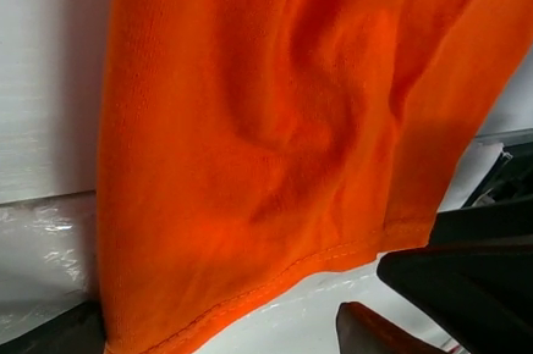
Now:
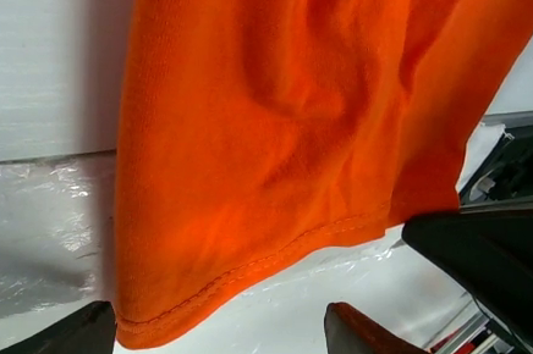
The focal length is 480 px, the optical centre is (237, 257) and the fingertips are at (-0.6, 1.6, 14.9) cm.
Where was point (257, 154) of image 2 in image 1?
[244, 188]
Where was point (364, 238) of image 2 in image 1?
[357, 263]
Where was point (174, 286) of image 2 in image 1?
[161, 321]
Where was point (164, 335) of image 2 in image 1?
out of view
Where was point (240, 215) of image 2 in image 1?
[228, 248]
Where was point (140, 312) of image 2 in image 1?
[126, 347]
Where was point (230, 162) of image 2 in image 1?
[216, 197]
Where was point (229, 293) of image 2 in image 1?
[220, 324]
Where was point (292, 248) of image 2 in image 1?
[284, 277]
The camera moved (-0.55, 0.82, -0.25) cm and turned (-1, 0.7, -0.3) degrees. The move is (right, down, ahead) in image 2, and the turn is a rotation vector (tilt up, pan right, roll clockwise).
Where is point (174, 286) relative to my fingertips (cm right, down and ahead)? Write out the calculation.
Same point in image 1: (161, 321)
Lens distortion: small
Corrected for the turn = (161, 321) rotated by (1, -0.7, 0.3) degrees = (155, 312)
Shift in y = 312 - 286 = 26 px
Pixels from centre = 312 - 257 = 55 px
Depth = (focal length * move down - pixels from centre * move ahead) / shift = (480 * 0.82 - 55 * (-0.25)) / 26 = (393.6 - (-13.75)) / 26 = 407.35 / 26 = 15.7 cm
Right of the camera = (x - centre x) * depth / focal length = (174 - 237) * 15.7 / 480 = -2.1 cm
Down from the camera = (y - centre y) * depth / focal length = (286 - 257) * 15.7 / 480 = 0.9 cm
From the fingertips = (right, down, depth) - fingertips = (-2.1, 0.9, 15.7) - (-0.6, 1.6, 14.9) = (-1.5, -0.7, 0.8) cm
Between the fingers? maybe
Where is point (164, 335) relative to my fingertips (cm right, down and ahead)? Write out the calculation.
Same point in image 1: out of view, so can't triangulate
Depth ≈ 16.3 cm
Right of the camera = (x - centre x) * depth / focal length = (164 - 237) * 16.3 / 480 = -2.5 cm
Down from the camera = (y - centre y) * depth / focal length = (335 - 257) * 16.3 / 480 = 2.6 cm
From the fingertips = (right, down, depth) - fingertips = (-2.5, 2.6, 16.3) - (-0.6, 1.6, 14.9) = (-1.9, 1.0, 1.4) cm
Between the fingers? maybe
